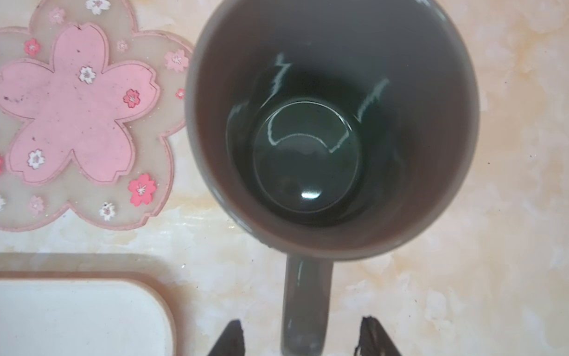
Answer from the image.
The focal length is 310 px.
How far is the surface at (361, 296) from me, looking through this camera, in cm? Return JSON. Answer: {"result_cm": 19.6}
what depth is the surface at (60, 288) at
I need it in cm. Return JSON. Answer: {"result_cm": 19.2}
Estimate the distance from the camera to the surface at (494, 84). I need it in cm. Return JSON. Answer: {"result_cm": 20.6}
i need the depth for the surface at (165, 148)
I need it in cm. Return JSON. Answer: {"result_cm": 19.9}
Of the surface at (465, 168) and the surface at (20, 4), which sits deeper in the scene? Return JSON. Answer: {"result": "surface at (20, 4)"}
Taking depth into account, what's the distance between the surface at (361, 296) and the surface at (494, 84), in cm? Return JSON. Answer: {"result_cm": 16.3}
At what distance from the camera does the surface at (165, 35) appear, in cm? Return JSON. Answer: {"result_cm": 20.3}
